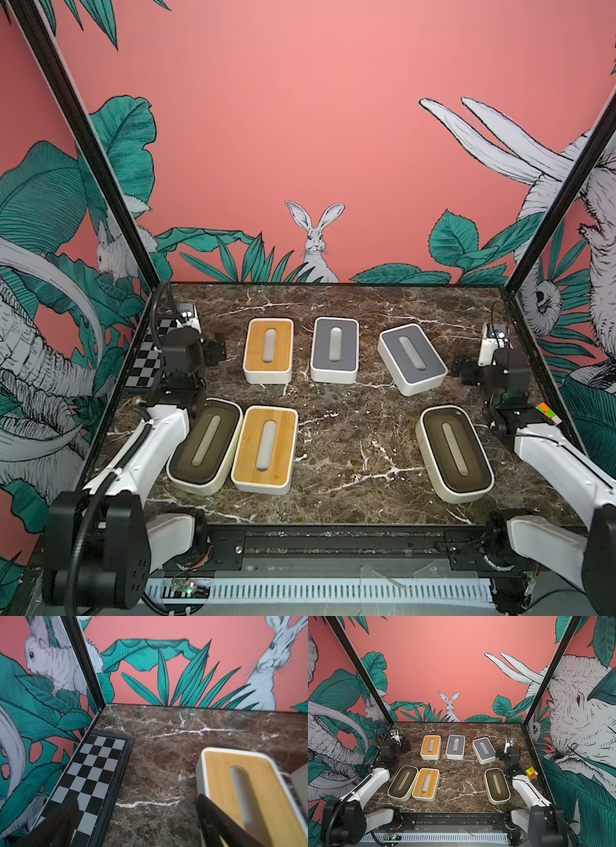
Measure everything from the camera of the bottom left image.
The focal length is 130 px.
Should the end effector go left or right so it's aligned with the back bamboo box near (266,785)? It's right for the back bamboo box near (266,785).
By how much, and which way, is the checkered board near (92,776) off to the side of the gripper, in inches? From here, 3.9 in left.
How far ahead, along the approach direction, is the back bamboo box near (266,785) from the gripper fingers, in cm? It's 10.1 cm.
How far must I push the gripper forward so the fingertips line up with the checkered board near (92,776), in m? 0.151 m more.
